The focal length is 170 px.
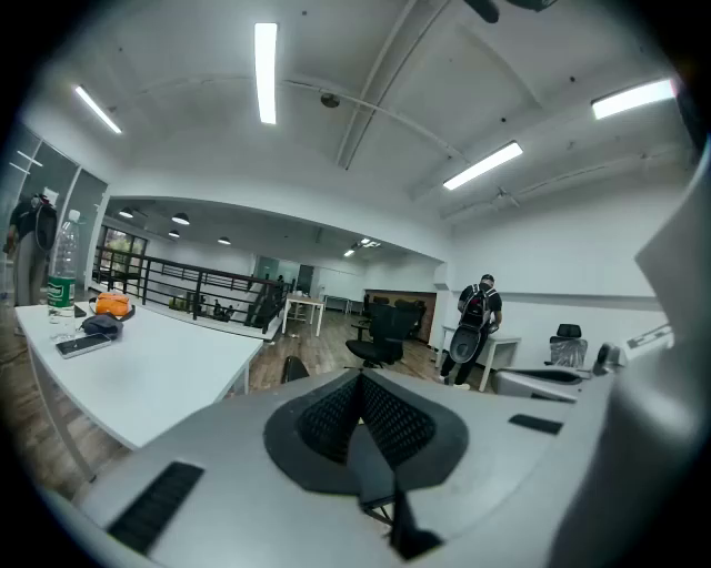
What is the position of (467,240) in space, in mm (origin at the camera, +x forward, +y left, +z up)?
(3466, -2574, 1080)

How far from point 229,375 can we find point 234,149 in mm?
4119

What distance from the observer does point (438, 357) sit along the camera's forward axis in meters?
2.672

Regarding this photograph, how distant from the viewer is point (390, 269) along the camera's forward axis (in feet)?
19.749

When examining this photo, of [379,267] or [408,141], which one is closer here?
[408,141]

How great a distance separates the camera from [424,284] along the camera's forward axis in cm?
462.9

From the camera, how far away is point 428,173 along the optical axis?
2771mm

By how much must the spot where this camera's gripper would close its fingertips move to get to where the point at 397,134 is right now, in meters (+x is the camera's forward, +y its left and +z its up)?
(1.982, -0.620, 2.464)

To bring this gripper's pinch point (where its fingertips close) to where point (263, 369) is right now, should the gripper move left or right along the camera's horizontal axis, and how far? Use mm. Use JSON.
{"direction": "left", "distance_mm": 1089}

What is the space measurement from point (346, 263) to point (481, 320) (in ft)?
14.741

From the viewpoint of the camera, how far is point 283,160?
2.642m

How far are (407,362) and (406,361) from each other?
0.170ft

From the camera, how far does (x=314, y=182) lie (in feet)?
9.404

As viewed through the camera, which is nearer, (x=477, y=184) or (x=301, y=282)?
(x=477, y=184)

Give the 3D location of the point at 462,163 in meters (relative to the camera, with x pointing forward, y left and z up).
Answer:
(2.105, -1.710, 1.999)

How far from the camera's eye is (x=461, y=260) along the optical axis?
11.636 feet

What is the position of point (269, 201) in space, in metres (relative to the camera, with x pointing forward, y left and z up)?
(2.642, 1.594, 1.536)

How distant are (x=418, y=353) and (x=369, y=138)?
4220 mm

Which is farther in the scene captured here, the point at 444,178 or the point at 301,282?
the point at 301,282

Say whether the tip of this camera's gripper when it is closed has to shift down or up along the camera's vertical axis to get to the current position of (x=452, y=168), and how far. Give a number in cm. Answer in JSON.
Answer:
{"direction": "up", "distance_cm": 207.7}

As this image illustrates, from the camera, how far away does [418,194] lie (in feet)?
10.737

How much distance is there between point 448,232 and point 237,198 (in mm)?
4703

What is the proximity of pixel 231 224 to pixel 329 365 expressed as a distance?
528.6 centimetres

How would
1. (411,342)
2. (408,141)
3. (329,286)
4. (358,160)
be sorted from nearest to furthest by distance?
(408,141) < (358,160) < (411,342) < (329,286)

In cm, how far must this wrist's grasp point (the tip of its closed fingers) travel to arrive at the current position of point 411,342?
469.0

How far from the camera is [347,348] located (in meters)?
3.023

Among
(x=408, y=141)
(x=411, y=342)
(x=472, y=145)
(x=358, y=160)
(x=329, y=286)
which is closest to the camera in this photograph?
(x=472, y=145)
